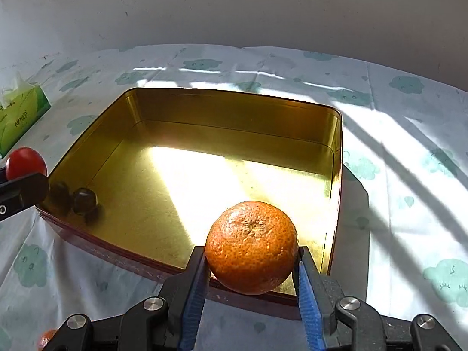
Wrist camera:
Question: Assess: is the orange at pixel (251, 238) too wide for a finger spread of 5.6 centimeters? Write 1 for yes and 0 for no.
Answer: 0

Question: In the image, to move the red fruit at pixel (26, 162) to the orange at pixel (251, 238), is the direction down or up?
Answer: down

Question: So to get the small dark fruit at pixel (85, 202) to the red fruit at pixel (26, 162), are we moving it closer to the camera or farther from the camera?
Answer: closer

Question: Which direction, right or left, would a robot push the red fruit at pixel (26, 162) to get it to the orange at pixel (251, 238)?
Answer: right

